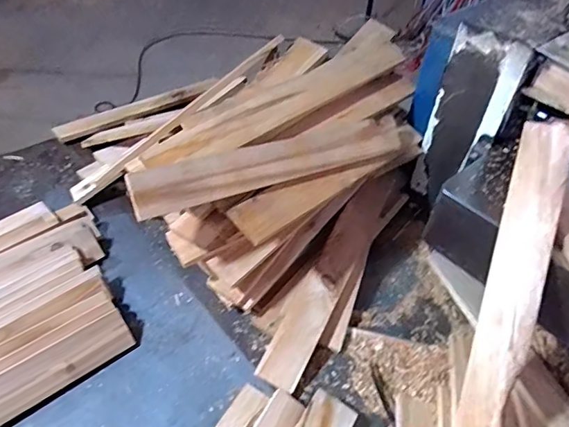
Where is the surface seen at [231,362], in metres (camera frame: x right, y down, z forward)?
(-0.089, 0.247, 0.786)

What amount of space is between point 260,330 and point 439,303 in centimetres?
34.0

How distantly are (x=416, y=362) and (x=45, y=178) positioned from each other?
89.5 centimetres

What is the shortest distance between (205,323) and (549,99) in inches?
26.69

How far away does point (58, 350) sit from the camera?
0.738 meters

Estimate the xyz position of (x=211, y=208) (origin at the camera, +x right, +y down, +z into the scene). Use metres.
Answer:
(-0.117, -0.008, 0.752)

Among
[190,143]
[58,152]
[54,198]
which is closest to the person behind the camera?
[190,143]

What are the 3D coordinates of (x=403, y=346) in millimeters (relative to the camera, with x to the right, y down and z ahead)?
(204, 227, 812)

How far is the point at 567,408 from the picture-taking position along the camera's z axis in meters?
0.736

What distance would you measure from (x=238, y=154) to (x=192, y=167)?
0.082 meters

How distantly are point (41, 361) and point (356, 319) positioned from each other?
52.0cm

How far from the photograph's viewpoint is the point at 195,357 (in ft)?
2.602

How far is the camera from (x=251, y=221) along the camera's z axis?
70.8 cm

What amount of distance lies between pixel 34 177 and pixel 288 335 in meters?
0.722

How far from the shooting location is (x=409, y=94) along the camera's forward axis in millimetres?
898

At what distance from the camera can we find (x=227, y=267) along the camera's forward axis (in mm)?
771

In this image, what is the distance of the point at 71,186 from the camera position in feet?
3.470

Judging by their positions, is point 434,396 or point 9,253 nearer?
point 434,396

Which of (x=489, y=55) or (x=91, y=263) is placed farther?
(x=91, y=263)

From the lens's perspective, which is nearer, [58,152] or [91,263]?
[91,263]

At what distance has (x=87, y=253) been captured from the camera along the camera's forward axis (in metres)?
0.890

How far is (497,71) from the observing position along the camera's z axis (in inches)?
29.35

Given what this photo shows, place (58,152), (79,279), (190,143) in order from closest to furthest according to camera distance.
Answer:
(190,143) → (79,279) → (58,152)
